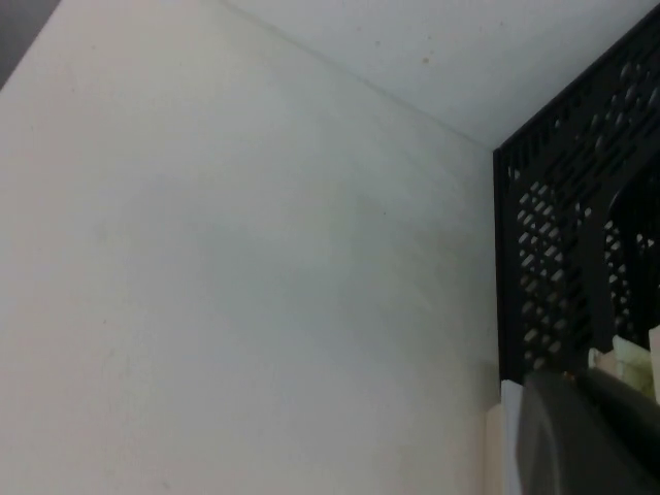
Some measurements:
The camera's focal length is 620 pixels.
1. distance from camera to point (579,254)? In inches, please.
Estimated at 17.4 inches.
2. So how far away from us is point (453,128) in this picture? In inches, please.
I'd estimate 22.6 inches.
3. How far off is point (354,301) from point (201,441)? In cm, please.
Roughly 14.7 centimeters in a straight line.
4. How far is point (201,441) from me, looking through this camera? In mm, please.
Roughly 330 millimeters from the viewpoint.
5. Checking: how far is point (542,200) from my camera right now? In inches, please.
The depth is 19.8 inches.
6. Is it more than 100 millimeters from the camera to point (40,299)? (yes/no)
Yes
